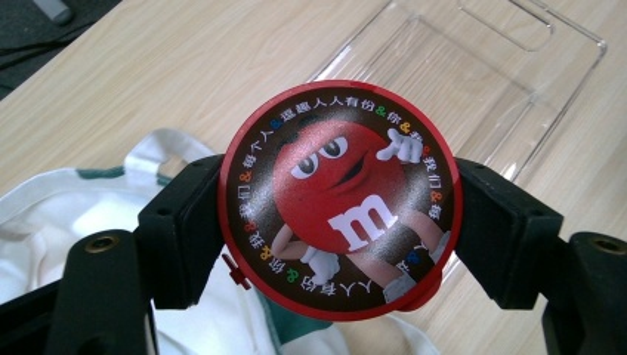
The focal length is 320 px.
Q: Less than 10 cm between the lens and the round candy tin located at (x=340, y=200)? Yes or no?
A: Yes.
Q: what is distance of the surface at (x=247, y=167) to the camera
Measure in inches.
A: Around 3.0 in.
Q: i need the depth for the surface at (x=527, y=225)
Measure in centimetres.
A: Around 6.6 cm.
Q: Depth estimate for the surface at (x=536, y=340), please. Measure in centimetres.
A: Around 26.1 cm.
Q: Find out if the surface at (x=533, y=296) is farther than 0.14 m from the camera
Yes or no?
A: No.
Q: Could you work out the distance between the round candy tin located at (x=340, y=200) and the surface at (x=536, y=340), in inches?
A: Around 11.4 in.
